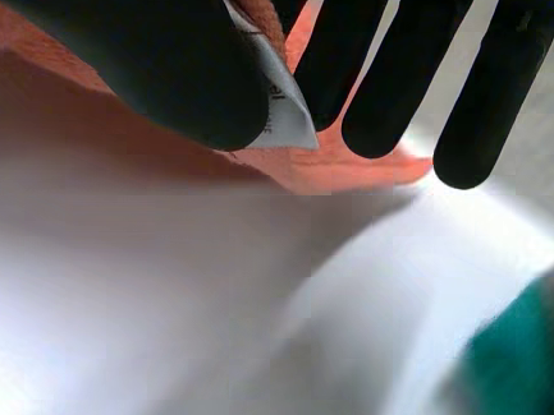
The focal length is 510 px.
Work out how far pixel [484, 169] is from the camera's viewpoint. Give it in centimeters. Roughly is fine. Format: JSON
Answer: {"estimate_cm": 12}
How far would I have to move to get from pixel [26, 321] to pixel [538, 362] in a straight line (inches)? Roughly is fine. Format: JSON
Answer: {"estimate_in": 7}
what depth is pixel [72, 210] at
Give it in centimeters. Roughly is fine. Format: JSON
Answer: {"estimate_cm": 22}
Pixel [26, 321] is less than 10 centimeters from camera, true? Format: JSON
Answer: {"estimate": false}
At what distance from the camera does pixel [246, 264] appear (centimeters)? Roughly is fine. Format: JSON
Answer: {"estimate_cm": 24}
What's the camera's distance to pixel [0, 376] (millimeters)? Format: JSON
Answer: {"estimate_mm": 162}
